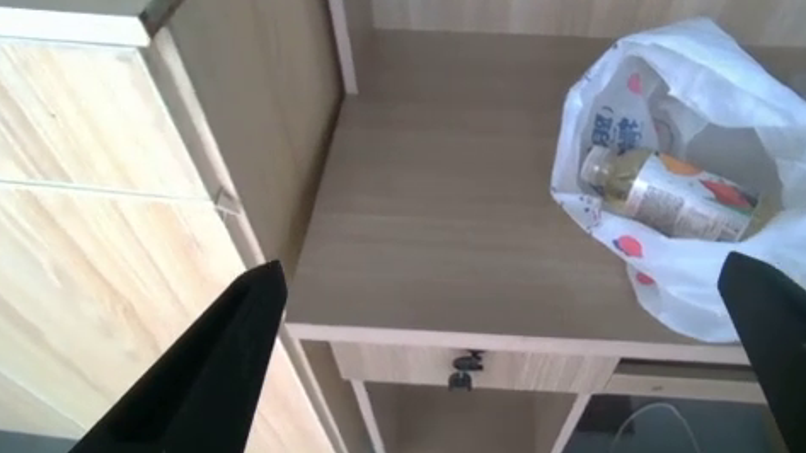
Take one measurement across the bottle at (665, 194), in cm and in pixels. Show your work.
Actual size ~ 16.1 cm
Edge pixels: (586, 162), (746, 228)
Size in the image = sqrt((746 - 586)**2 + (228 - 162)**2) = 173 px
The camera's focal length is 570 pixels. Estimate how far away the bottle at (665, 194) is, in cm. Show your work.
Depth = focal length * actual size / size in the image = 570 * 16.1 / 173 = 53.0 cm
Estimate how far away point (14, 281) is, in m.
0.59
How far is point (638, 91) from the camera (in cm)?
60.7
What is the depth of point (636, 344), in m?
0.51
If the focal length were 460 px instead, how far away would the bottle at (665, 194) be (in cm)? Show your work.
Depth = focal length * actual size / size in the image = 460 * 16.1 / 173 = 42.8 cm
